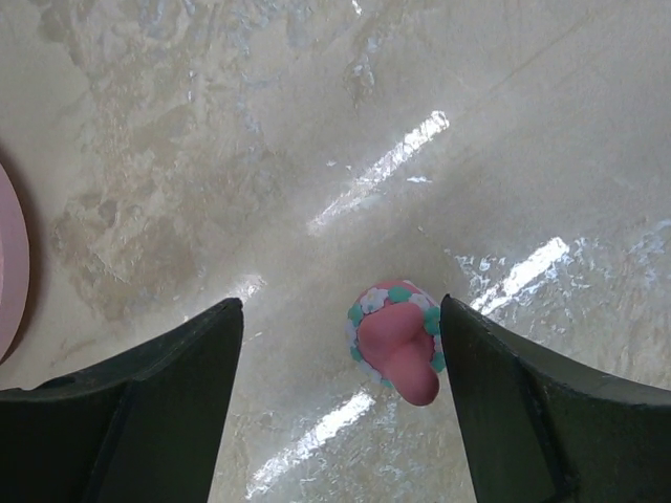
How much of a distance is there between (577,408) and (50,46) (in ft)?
0.960

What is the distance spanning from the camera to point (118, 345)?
232 millimetres

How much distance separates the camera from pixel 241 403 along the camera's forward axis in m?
0.223

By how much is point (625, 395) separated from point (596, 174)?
0.157m

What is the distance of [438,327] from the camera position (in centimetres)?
15.1

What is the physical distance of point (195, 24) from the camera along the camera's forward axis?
21.3 cm

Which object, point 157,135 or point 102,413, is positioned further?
point 157,135

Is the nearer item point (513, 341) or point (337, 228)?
point (513, 341)

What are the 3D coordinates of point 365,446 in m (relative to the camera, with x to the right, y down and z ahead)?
(0.011, 0.099, 0.214)

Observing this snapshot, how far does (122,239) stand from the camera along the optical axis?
0.745 ft

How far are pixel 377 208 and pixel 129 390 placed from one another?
0.497 ft

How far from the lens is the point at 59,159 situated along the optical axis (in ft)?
0.753

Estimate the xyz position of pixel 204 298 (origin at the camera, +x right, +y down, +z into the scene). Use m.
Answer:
(-0.075, 0.022, 0.222)

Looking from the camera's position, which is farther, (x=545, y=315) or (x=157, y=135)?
(x=157, y=135)

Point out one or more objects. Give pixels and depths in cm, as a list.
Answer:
- small pink flower-rimmed plastic figurine (396, 341): 14.6 cm

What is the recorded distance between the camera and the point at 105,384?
0.238 feet

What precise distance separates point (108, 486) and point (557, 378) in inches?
3.20

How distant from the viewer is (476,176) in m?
0.196
